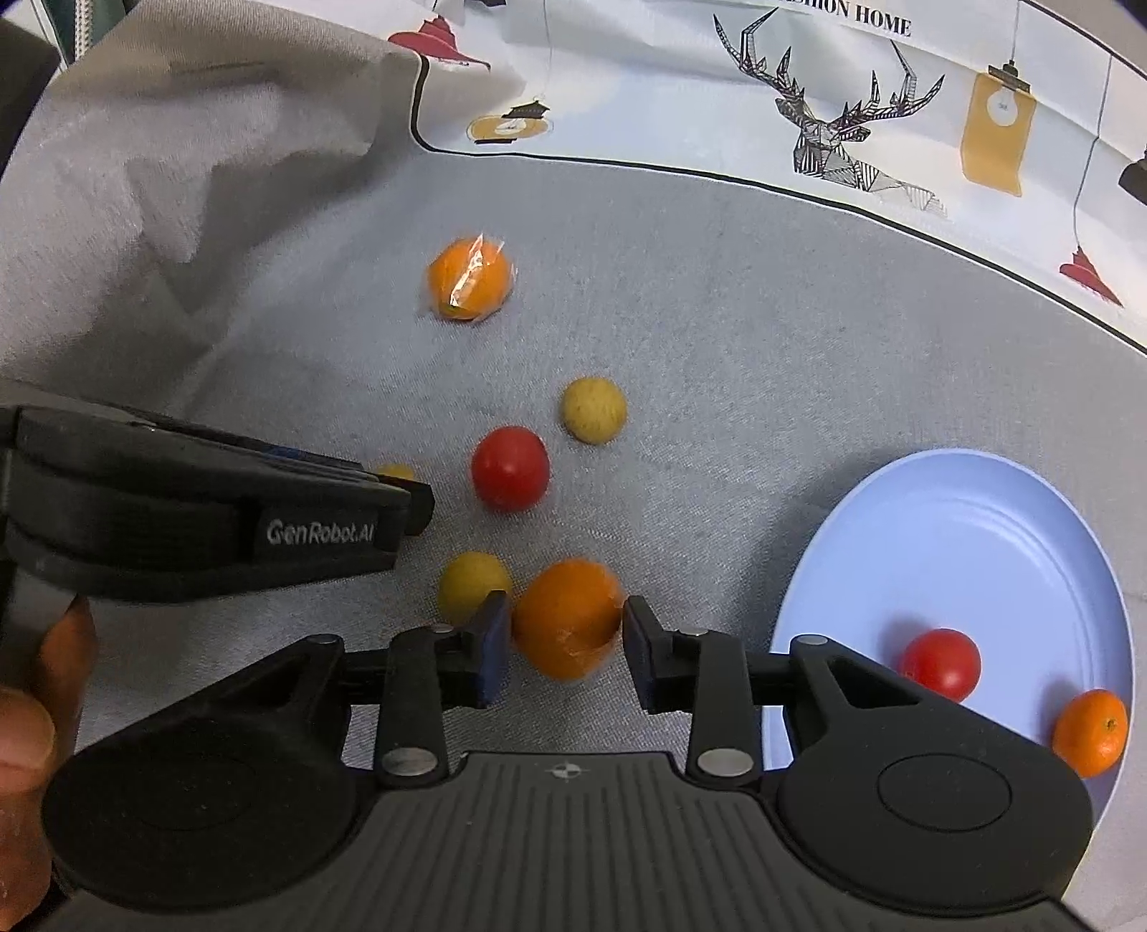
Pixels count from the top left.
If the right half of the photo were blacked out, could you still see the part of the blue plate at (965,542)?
No
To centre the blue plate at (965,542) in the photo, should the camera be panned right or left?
Right
